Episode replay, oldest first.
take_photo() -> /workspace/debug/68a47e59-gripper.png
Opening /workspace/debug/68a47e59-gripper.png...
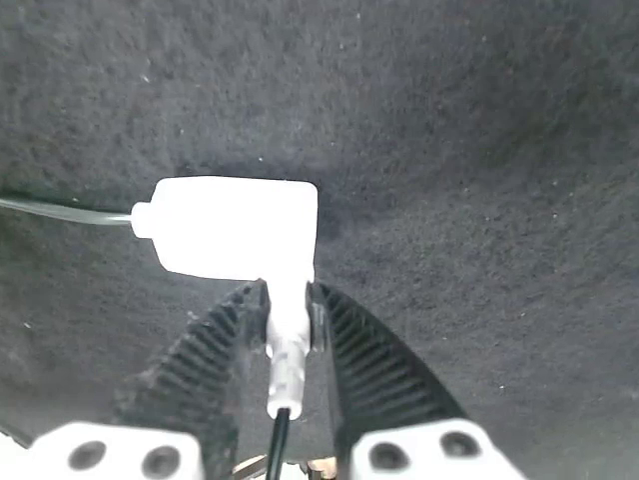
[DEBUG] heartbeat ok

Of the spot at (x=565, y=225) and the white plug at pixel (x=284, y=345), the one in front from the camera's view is the white plug at pixel (x=284, y=345).
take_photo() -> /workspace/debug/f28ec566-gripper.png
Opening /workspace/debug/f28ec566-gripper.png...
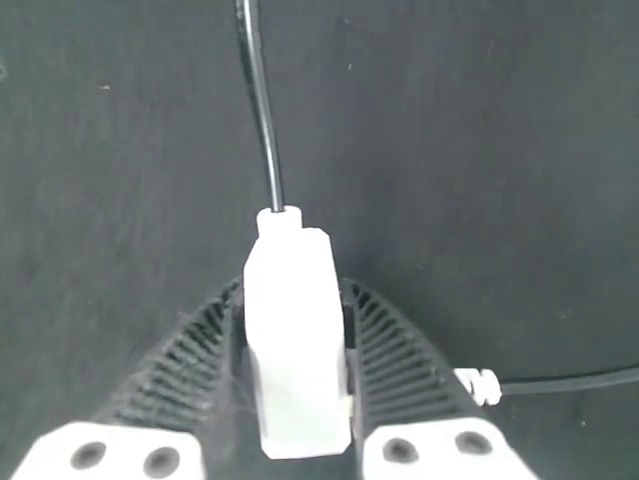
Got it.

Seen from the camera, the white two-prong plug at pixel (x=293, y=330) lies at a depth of 10 cm.
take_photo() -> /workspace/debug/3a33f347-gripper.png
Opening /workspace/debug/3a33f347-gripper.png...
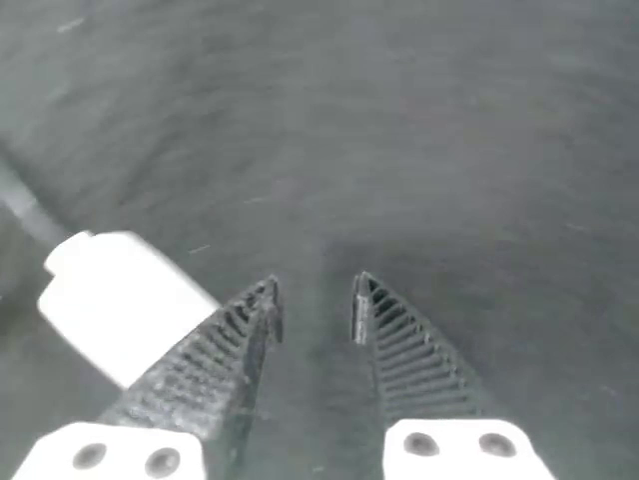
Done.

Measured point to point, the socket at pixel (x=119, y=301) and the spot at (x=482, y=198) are 11 cm apart.
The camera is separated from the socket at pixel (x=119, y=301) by 14 cm.
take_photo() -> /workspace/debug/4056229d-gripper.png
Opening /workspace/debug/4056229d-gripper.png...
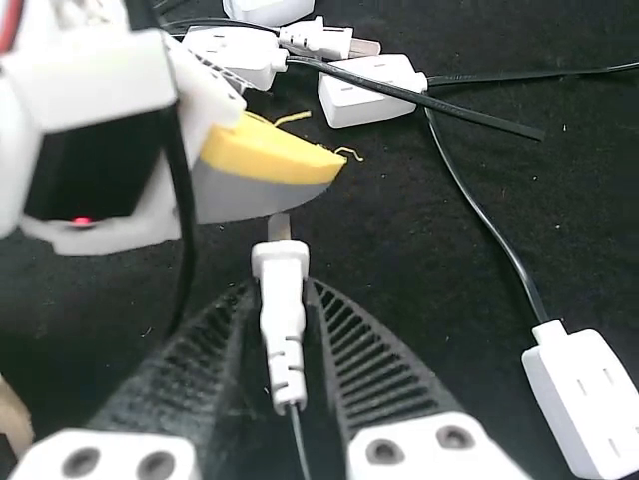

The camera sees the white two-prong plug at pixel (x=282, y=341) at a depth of 11 cm.
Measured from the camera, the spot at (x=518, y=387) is 19 cm away.
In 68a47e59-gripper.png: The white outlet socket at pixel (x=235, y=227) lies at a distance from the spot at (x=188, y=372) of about 5 cm.
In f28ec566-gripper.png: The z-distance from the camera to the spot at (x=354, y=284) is 12 cm.
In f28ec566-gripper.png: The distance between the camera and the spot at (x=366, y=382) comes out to 9 cm.
